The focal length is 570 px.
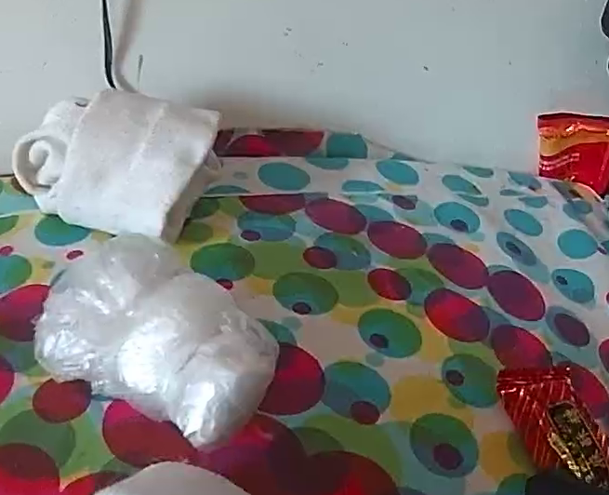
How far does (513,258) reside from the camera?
266mm

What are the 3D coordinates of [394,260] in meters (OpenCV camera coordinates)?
(0.038, 0.005, 0.244)

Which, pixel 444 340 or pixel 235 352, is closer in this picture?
pixel 235 352

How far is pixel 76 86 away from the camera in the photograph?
24.8cm

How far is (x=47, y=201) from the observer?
22.0 centimetres

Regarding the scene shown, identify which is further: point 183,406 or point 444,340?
point 444,340

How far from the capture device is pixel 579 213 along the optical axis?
1.083 ft

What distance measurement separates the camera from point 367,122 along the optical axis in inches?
12.34

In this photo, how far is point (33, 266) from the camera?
20.3cm

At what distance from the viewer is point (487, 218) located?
0.289 meters

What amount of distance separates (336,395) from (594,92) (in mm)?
292

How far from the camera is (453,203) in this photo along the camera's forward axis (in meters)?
0.294

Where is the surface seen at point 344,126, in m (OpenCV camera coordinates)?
(0.023, -0.068, 0.311)

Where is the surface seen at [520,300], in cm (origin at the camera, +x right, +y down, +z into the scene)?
(9.6, 1.8, 24.3)

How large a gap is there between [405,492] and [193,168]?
0.133 metres

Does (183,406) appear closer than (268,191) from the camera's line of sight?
Yes

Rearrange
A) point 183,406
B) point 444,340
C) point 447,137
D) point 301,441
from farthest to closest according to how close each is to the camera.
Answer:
point 447,137
point 444,340
point 301,441
point 183,406

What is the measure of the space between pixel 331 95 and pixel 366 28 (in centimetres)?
4.2

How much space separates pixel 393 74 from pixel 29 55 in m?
0.180

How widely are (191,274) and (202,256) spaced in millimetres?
65

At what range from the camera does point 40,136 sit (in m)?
0.205

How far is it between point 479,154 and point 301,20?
14.4 centimetres

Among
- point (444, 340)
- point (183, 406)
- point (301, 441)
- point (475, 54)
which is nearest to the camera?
point (183, 406)
